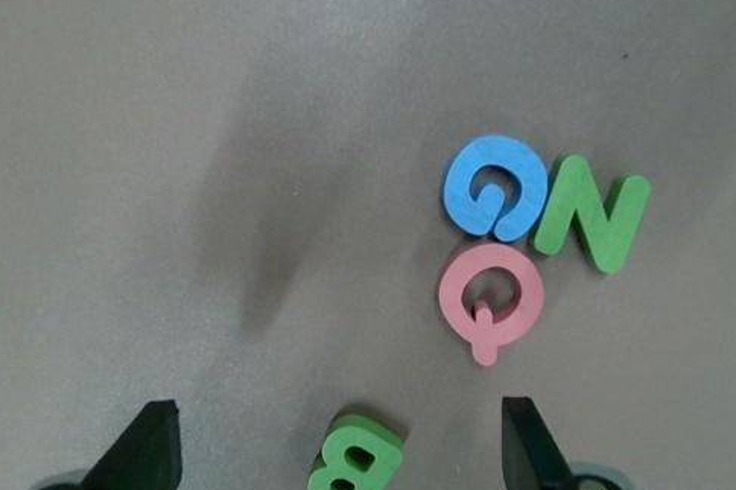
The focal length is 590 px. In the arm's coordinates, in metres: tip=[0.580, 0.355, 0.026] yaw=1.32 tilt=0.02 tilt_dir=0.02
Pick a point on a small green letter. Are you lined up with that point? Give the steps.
Small green letter: at (361, 458)
Spot straight below the gripper: (344, 370)
Offset right in the image ≈ 0.005 m
Offset up in the image ≈ -0.029 m
Image right, in the arm's axes = (cos(yaw), sin(yaw)) = (cos(1.32), sin(1.32)) = (0.248, 0.969)
Image up, in the arm's axes = (-sin(yaw), cos(yaw)) = (-0.969, 0.248)
Move = offset right · image right + offset up · image up = 0.005 · (0.248, 0.969) + (-0.029) · (-0.969, 0.248) = (0.029, -0.002) m
Target = tip + move = (0.580, 0.355) + (0.029, -0.002) = (0.609, 0.353) m
Distance to move = √(0.029² + (-0.002)²) = 0.029 m
Lined up (within 0.02 m)? 0.029 ≥ 0.02, so no
